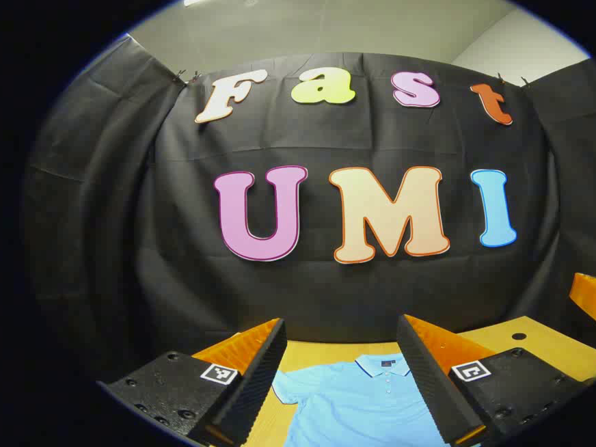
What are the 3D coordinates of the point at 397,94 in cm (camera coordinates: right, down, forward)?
(34.2, -56.0, 62.5)

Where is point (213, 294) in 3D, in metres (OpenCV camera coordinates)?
(-0.295, 0.265, 0.665)

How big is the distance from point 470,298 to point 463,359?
621mm

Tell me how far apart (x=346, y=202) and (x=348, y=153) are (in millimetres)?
180

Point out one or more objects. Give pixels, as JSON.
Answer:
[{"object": "light-blue shirt", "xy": [359, 411]}, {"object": "bench", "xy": [540, 349]}]

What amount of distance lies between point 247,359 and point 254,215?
577mm

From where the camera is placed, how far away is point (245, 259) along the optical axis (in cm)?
63.6

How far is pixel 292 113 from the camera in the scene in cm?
69.4

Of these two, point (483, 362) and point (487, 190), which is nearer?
point (483, 362)

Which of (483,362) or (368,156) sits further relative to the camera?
(368,156)

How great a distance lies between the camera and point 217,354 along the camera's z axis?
91mm

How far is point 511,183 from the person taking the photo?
0.450m

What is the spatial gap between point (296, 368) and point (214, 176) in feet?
2.333

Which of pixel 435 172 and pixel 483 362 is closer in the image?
pixel 483 362

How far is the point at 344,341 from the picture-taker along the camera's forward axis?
1.886ft

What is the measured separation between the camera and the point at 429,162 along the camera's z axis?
0.550 m

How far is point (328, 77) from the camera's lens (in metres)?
0.698

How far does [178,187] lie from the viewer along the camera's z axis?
736 millimetres
